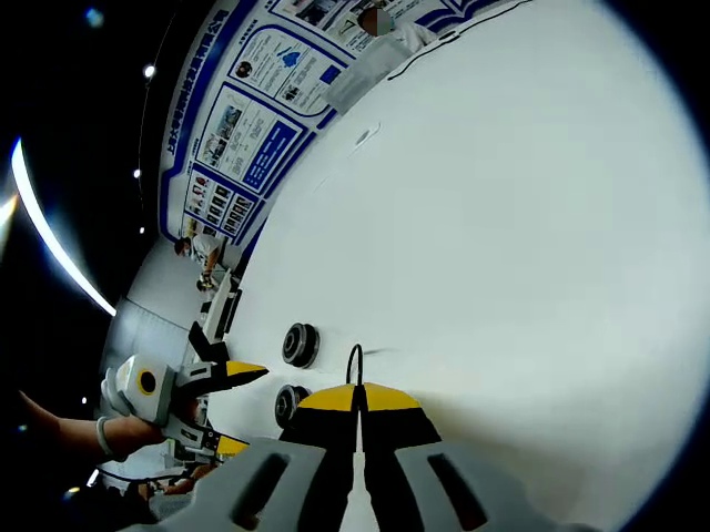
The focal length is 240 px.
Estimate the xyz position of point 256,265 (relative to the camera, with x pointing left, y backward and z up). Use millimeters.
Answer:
(325, -699, 29)

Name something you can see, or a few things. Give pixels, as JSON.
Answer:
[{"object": "thin black rubber ring", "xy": [355, 359]}]

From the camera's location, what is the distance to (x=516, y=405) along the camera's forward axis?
7.3cm

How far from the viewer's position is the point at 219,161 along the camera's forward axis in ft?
7.015

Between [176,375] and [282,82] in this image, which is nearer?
[176,375]

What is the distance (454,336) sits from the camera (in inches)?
4.55

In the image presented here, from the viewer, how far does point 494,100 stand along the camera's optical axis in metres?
0.160

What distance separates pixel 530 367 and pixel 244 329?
1.766ft

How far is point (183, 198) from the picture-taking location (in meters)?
2.592

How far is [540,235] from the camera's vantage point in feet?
0.313

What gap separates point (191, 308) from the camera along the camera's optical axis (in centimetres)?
339.3

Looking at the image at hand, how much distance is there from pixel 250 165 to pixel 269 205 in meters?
0.624

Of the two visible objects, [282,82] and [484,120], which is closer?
[484,120]

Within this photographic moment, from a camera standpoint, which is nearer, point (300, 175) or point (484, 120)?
point (484, 120)

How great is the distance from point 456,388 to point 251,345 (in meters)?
0.394

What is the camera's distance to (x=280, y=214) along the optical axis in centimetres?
74.2

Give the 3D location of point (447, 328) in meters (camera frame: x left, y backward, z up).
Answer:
(-0.049, -0.121, -0.030)

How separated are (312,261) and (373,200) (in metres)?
0.121
